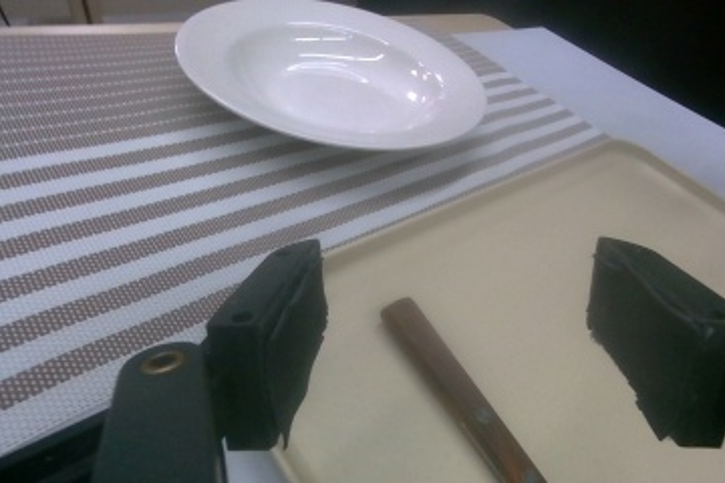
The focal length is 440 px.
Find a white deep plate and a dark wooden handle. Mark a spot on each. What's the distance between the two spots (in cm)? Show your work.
White deep plate: at (325, 71), depth ≈ 34.9 cm
Dark wooden handle: at (403, 320), depth ≈ 19.3 cm
Gap in the image plane ≈ 18.4 cm
Depth gap = 34.9 - 19.3 = 15.6 cm
Distance = √(gap in the image plane² + depth gap²) = √(18.4² + 15.6²) = 24.1 cm
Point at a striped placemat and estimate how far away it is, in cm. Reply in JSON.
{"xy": [150, 194], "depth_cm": 22.3}
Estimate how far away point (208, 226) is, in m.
0.219
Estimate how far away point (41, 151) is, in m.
0.225
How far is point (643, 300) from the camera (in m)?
0.080
